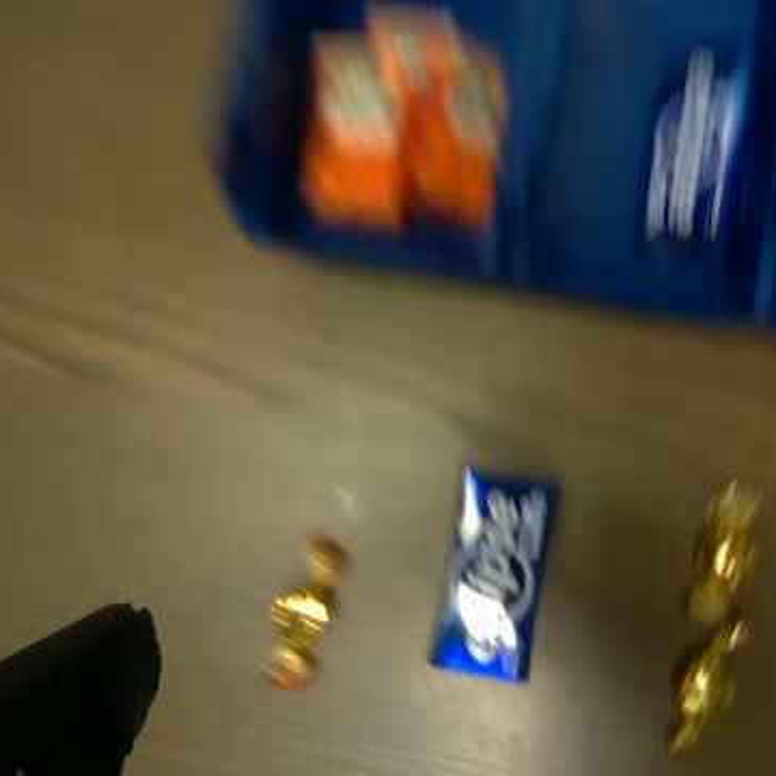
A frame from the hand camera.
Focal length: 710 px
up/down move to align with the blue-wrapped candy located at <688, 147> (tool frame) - 0.9 inches up
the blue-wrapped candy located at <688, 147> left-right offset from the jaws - 3.2 inches right
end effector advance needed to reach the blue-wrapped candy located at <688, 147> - 10.0 inches
